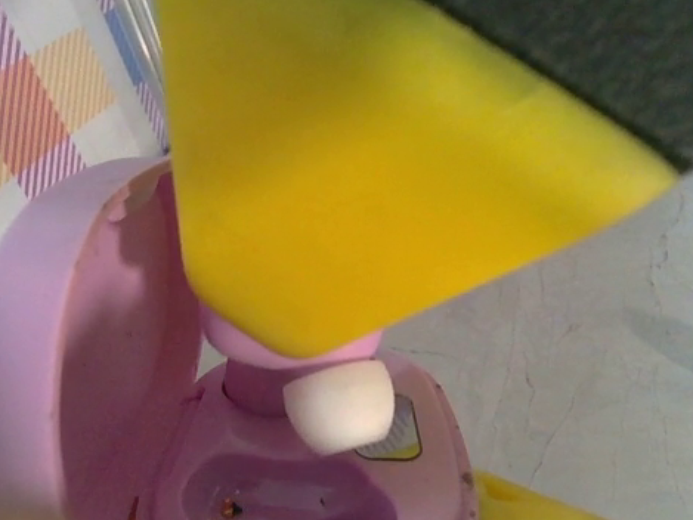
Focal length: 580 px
The estimated distance from the open pink charging case @ (435, 513) to the surface at (248, 373) is 0.031 meters.
Looking at the surface at (686, 245) and the surface at (263, 180), the camera sits closer to the surface at (263, 180).
Between the surface at (248, 373) and the surface at (457, 312), the one closer to the camera is the surface at (248, 373).
For the surface at (593, 480) versus the open pink charging case @ (435, 513), the deeper object is the surface at (593, 480).
Of the surface at (64, 6) and the surface at (584, 364), nearest the camera position is the surface at (584, 364).
